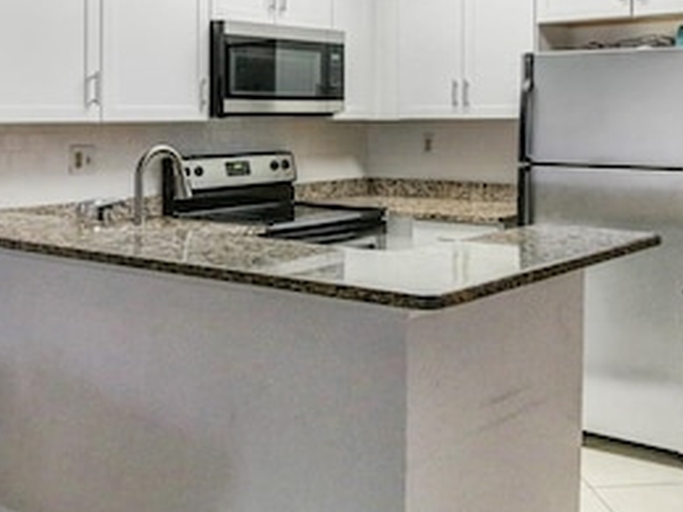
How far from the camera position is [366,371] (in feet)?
7.17

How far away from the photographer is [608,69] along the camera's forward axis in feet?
12.5

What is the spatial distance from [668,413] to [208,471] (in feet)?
6.62

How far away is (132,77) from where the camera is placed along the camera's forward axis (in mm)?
3871

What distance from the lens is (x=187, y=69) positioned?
160 inches

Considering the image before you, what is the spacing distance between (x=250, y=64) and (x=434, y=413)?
241 centimetres

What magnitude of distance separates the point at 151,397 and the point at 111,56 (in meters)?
1.62

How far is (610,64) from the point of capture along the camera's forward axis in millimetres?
3814

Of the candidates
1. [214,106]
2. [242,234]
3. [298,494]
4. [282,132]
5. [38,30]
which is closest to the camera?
[298,494]

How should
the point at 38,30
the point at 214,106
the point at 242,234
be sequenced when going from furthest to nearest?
the point at 214,106 > the point at 38,30 > the point at 242,234

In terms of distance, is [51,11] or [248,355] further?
[51,11]

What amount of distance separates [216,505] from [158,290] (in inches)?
22.3

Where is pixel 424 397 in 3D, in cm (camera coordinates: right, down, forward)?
(18, 31, 217)

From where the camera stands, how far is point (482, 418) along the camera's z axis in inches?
93.3

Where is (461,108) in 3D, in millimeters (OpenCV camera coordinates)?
(564, -691, 4647)

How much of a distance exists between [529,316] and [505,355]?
5.4 inches

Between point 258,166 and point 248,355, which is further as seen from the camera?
point 258,166

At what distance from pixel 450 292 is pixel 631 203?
7.17 feet

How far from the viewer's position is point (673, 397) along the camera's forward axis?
3.78m

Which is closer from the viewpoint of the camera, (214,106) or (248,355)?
(248,355)

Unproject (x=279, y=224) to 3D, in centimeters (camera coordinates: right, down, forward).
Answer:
(-26, -14, 429)

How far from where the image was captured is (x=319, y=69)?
15.0 ft

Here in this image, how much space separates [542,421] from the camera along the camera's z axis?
102 inches
